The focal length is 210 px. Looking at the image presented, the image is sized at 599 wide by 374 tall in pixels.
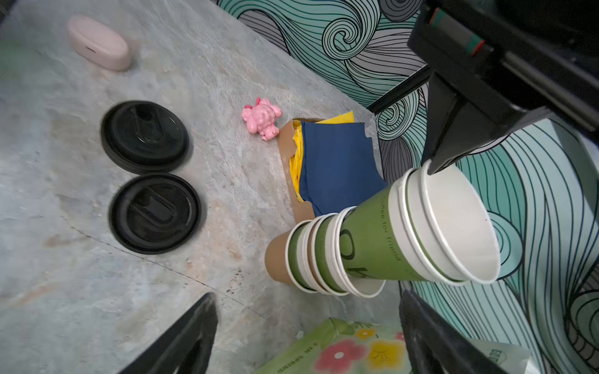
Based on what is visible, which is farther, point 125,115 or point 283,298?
point 283,298

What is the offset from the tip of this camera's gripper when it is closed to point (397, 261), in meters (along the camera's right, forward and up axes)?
(0.068, 0.064, -0.004)

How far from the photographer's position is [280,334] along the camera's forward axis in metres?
0.315

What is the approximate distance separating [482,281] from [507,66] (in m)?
0.116

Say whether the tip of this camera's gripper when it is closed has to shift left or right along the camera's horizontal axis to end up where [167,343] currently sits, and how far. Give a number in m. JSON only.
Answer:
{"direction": "left", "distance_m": 0.040}

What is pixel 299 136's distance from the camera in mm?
360

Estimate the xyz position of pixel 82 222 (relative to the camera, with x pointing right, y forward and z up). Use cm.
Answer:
(-23.6, 22.0, -3.8)

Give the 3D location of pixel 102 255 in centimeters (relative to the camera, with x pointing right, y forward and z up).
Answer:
(-21.8, 22.3, -7.0)

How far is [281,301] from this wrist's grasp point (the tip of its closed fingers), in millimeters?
269

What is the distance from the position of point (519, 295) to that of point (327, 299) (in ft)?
1.228

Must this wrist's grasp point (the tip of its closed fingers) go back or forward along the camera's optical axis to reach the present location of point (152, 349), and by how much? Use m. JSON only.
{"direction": "back", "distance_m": 0.034}

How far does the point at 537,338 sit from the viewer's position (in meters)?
0.379

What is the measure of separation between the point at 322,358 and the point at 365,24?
63.0cm

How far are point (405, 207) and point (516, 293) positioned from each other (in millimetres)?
465

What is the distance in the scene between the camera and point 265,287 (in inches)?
12.63

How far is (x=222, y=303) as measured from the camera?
0.915 feet

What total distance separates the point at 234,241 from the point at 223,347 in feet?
0.405

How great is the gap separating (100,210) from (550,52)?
0.360 m

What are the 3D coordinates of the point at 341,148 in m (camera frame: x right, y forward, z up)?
(0.072, 0.450, 0.071)

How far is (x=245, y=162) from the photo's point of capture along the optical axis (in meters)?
0.359

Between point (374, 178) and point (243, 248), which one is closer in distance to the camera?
point (243, 248)

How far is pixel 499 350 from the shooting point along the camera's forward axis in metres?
0.192

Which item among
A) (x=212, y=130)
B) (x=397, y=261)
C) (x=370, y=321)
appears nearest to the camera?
(x=370, y=321)

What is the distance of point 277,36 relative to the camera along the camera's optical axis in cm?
52.9

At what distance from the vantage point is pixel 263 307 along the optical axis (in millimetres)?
311

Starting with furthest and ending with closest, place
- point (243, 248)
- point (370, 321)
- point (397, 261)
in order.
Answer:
point (243, 248)
point (397, 261)
point (370, 321)

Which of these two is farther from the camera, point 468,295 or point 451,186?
point 468,295
